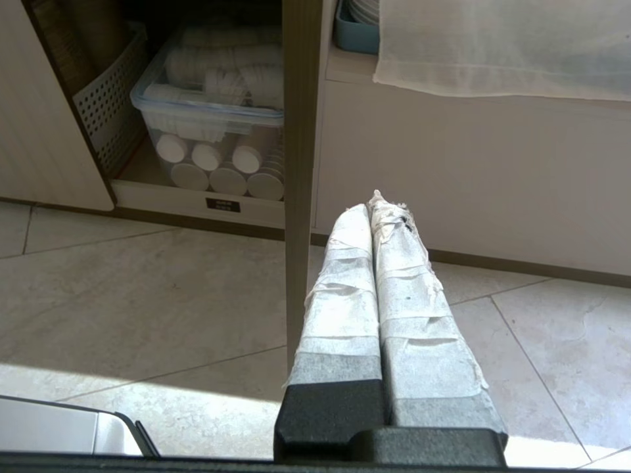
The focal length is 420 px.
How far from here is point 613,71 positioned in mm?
599

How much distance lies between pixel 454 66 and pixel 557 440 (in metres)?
0.648

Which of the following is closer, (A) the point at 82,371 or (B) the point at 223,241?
(A) the point at 82,371

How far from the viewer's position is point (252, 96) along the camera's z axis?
843mm

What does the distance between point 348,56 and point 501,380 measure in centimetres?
63.4

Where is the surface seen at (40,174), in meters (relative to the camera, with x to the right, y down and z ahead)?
(-0.550, -0.125, 0.870)

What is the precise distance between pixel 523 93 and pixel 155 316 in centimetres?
74.8

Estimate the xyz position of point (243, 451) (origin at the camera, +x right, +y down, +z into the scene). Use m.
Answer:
(-0.113, 0.342, 0.672)

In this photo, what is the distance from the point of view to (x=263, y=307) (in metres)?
0.847

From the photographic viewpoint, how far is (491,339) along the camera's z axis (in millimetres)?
822

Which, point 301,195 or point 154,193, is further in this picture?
point 154,193

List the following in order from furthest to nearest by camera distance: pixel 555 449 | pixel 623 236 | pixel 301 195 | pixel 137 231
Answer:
pixel 137 231
pixel 623 236
pixel 555 449
pixel 301 195

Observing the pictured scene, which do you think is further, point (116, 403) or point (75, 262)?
point (75, 262)

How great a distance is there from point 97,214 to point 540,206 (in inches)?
37.15

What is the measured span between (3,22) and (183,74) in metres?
0.308

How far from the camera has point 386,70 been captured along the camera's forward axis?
0.628 meters

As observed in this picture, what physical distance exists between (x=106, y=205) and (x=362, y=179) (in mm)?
550

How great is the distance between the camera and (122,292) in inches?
33.84

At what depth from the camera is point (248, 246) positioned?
947mm

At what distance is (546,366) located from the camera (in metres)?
0.791

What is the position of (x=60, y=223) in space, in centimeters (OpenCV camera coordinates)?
(-56.9, -3.0, 96.8)

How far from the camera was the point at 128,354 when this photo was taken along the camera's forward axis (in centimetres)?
77.5

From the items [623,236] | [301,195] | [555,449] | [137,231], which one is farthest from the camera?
[137,231]
